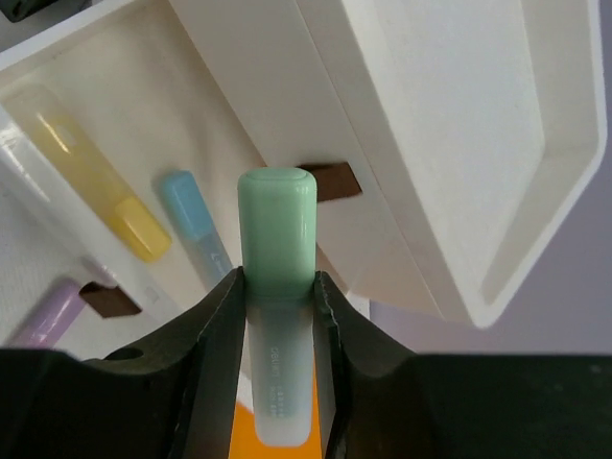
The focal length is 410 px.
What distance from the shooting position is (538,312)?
44.0 cm

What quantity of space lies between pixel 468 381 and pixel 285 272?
100 mm

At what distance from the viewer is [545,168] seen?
31.3 centimetres

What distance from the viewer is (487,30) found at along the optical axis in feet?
0.762

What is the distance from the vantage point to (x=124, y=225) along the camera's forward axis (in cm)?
23.9

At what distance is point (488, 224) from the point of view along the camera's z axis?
26.2cm

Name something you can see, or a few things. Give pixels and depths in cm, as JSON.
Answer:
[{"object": "open drawer", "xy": [150, 109], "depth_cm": 25.8}, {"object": "green highlighter", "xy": [276, 223], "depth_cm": 12.4}]

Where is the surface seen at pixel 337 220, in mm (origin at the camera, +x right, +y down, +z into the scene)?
(19, -5, 244)

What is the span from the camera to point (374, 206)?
0.707 ft

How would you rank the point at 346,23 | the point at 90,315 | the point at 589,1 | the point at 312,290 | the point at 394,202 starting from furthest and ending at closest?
the point at 90,315 → the point at 589,1 → the point at 394,202 → the point at 346,23 → the point at 312,290

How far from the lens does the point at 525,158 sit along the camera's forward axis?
0.296 m

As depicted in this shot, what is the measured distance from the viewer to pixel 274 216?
0.123m

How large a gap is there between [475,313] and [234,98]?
18.5cm

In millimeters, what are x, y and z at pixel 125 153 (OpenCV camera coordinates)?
(-111, -47, 248)

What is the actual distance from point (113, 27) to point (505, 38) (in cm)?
23.5

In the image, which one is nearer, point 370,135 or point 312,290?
point 312,290

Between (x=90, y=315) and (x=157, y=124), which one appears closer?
(x=157, y=124)

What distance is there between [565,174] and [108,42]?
32.4cm
